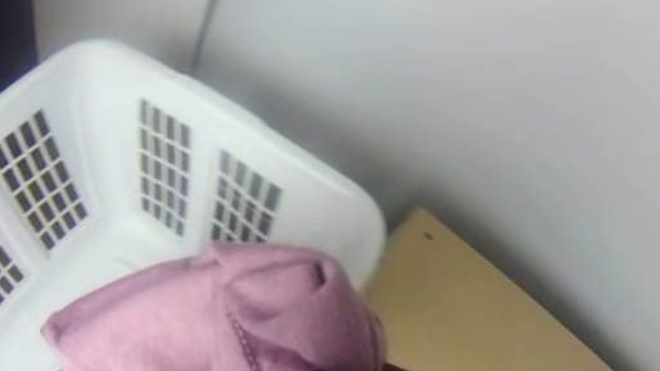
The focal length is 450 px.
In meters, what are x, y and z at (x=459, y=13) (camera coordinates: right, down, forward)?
(0.132, -0.187, 0.438)

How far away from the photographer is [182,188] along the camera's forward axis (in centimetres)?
50.4

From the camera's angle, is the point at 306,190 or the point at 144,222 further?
the point at 144,222

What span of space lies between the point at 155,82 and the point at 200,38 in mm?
245

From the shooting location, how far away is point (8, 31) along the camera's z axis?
0.843 meters

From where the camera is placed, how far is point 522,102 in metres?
0.454

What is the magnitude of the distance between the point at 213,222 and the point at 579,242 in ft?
1.490

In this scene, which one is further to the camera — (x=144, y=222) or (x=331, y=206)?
(x=144, y=222)

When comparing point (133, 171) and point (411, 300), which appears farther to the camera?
point (133, 171)

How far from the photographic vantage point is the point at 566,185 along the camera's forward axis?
47.4cm

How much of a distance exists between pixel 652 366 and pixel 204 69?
865 millimetres

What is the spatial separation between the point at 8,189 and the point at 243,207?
0.282m

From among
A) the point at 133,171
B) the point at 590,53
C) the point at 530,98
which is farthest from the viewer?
the point at 133,171

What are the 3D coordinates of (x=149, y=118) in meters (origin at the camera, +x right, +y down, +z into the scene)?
(-0.200, -0.079, 0.465)

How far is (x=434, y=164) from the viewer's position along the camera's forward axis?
0.564 meters

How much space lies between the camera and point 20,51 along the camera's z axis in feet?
3.041

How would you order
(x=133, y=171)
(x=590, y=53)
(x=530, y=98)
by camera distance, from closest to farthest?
(x=590, y=53), (x=530, y=98), (x=133, y=171)

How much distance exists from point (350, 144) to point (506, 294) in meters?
0.295

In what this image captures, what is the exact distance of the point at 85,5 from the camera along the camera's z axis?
75.1 cm

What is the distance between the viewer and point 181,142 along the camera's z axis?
18.20 inches

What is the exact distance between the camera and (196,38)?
2.151 feet

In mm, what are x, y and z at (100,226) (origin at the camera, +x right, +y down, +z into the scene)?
(-327, 48, 572)

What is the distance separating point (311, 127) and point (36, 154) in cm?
37.5
